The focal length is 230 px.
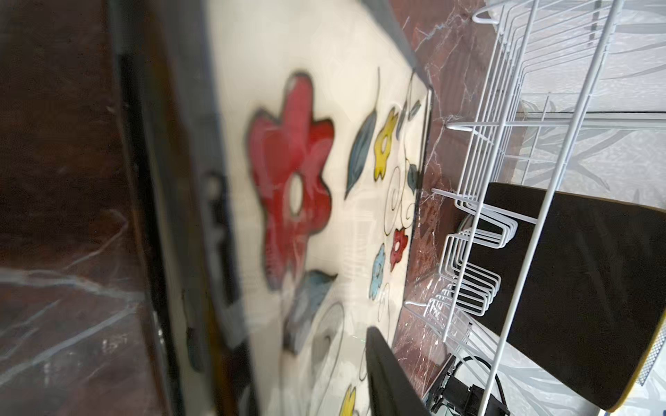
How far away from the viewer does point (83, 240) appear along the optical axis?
85 millimetres

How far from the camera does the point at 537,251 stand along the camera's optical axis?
0.313 m

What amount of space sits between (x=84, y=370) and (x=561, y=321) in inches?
16.95

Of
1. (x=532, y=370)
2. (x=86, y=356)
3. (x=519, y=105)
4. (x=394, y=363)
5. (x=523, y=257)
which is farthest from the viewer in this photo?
(x=532, y=370)

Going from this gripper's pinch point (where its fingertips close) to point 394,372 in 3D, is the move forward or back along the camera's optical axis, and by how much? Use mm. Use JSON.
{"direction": "back", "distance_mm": 26}

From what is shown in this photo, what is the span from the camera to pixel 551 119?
73.6 centimetres

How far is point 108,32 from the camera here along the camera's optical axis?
0.253ft

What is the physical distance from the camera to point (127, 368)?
10.5 centimetres

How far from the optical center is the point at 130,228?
9.4 cm

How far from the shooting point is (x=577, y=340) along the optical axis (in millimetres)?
269

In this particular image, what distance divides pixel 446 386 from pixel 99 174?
87.8 cm

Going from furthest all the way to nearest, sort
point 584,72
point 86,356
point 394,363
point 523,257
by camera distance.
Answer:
1. point 584,72
2. point 523,257
3. point 86,356
4. point 394,363

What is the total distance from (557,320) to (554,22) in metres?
0.405

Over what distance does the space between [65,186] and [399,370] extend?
12.3 cm

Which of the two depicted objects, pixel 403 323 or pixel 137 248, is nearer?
pixel 137 248

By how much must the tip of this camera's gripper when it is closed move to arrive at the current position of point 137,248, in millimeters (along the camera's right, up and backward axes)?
(-80, 35, -3)

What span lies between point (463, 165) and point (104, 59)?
407 millimetres

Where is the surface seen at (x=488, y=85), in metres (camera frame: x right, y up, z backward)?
(0.243, 0.177, -0.363)

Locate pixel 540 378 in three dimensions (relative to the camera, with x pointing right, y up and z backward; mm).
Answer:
(704, -541, -786)

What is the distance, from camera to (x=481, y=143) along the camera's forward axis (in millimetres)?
404

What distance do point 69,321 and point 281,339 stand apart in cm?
8.3

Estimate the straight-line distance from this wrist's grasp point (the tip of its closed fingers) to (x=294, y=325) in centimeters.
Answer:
3.9

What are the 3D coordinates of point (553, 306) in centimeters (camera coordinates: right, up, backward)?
(27.8, -11.8, -29.3)

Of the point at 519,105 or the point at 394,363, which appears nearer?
the point at 394,363

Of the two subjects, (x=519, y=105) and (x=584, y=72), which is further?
(x=519, y=105)

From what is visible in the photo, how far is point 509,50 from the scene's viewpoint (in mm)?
400

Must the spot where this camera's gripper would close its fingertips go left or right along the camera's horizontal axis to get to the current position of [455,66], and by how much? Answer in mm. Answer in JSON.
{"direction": "right", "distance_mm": 143}
